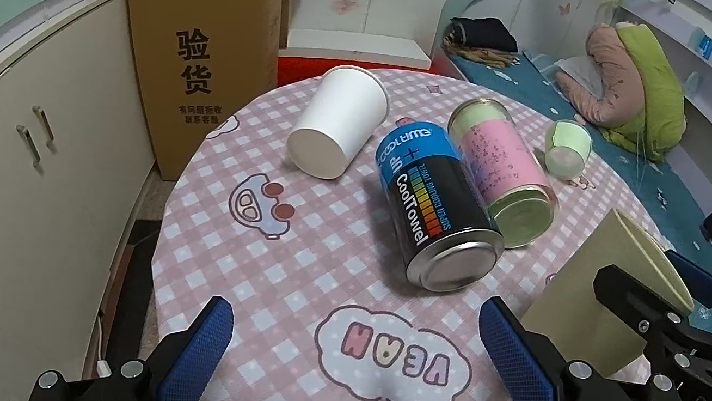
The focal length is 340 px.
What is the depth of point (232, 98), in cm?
96.7
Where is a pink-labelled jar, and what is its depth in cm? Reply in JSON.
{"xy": [499, 172], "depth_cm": 22.8}
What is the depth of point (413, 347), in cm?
18.9
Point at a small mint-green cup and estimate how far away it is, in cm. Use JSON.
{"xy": [567, 145], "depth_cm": 31.0}
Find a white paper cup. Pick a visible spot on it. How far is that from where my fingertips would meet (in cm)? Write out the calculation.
Where the fingertips would meet: pixel (356, 295), depth: about 13.1 cm
White paper cup: pixel (336, 121), depth: about 25.1 cm
Ahead = object depth - fingertip depth = 25.1 - 13.1 = 12.0 cm
Right of the fingertips: about -1.6 cm
Down from the fingertips: about -10.1 cm
Total distance = sqrt(ahead^2 + right^2 + down^2) = sqrt(12.0^2 + (-1.6)^2 + (-10.1)^2) = 15.8 cm
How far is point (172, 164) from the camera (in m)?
1.12
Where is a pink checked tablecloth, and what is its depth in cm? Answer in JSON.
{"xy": [300, 270], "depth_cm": 21.6}
